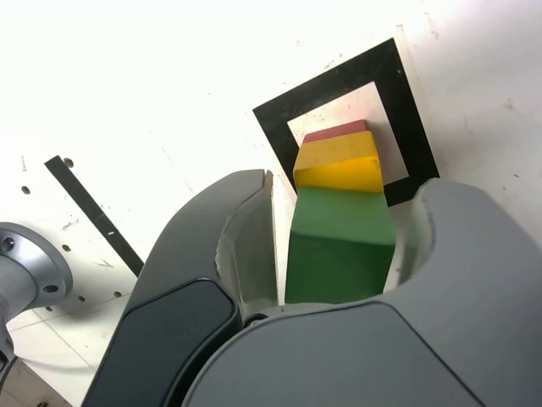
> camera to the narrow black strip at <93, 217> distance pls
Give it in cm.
30.4cm
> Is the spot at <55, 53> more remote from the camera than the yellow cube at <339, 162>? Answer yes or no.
Yes
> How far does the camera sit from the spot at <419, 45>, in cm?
19.1cm
